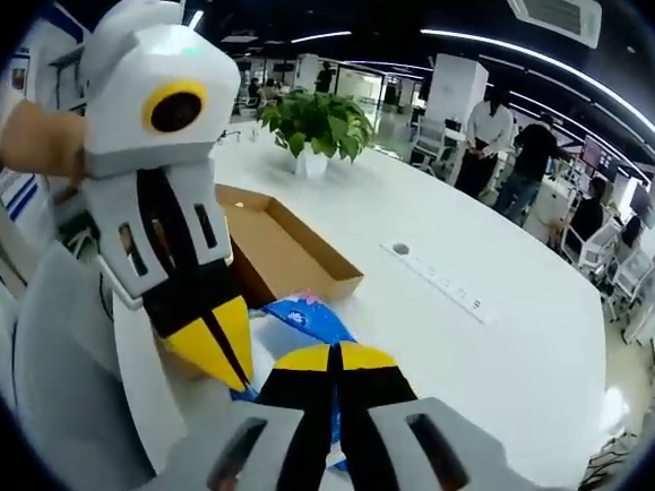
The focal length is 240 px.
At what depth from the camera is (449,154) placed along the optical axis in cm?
280.2

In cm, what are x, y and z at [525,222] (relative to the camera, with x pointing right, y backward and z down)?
(230.4, -206.1, -25.4)

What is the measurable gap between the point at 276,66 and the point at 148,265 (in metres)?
7.326

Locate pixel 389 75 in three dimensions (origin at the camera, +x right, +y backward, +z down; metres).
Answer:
(1.634, -5.025, -4.553)

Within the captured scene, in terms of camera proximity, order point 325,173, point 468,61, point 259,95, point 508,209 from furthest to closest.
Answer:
1. point 259,95
2. point 468,61
3. point 508,209
4. point 325,173

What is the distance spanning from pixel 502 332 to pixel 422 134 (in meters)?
3.226

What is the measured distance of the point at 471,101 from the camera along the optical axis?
3.745 meters

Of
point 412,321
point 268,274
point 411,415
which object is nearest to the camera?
point 411,415

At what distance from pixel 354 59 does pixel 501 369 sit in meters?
7.149

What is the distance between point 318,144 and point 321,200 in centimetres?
17.1

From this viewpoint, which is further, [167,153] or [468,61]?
[468,61]

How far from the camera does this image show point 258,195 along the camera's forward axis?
51.4cm

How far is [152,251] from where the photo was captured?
0.089m

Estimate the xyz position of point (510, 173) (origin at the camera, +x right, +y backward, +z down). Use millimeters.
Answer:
(2001, -1951, -776)

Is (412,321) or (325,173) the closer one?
(412,321)

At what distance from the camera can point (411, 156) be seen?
3374 mm

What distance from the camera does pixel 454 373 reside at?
0.287 meters

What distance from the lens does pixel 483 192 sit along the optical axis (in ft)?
7.417

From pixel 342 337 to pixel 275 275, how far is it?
0.201 m

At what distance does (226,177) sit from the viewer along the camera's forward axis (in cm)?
74.4

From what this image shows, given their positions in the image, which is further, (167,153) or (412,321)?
(412,321)

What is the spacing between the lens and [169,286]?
94mm

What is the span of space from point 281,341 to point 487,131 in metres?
2.506
